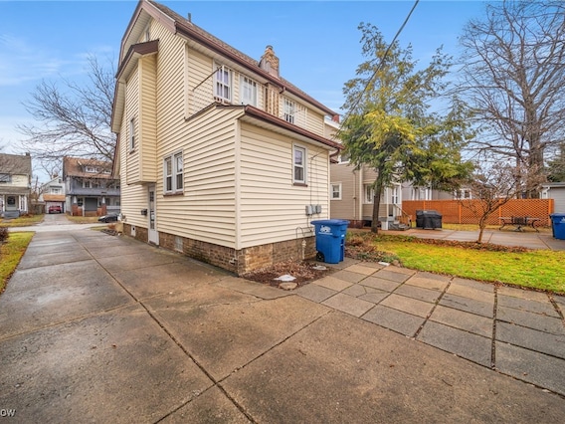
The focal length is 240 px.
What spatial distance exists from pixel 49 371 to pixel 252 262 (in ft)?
13.0

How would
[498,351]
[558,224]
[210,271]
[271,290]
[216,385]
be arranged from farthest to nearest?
[558,224] → [210,271] → [271,290] → [498,351] → [216,385]

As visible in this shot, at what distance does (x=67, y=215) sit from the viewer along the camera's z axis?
35.6 meters

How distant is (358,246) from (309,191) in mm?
3096

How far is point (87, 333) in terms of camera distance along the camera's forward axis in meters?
3.14

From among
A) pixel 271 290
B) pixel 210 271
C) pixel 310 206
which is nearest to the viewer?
pixel 271 290

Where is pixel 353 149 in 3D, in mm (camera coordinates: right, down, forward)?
(3351, -2932, 11231)

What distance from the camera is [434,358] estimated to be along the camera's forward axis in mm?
2717

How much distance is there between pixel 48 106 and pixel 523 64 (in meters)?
28.4

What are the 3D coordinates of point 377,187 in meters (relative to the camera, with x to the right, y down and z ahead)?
(4.68, -1.20, 11.77)

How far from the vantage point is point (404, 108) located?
10918 millimetres

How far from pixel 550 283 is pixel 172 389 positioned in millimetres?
7306

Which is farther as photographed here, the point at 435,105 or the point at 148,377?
the point at 435,105

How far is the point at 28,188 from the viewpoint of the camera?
34.4 m

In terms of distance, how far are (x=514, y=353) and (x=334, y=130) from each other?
656 inches

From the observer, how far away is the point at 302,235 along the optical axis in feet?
24.8

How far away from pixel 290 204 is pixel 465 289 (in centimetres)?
455

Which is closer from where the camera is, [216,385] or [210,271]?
[216,385]

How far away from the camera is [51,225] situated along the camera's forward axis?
19837mm

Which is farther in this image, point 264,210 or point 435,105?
point 435,105

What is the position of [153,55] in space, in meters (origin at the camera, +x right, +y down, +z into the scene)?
(-5.03, -6.11, 9.16)

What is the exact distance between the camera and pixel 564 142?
1424 centimetres

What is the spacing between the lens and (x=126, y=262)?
6891 mm
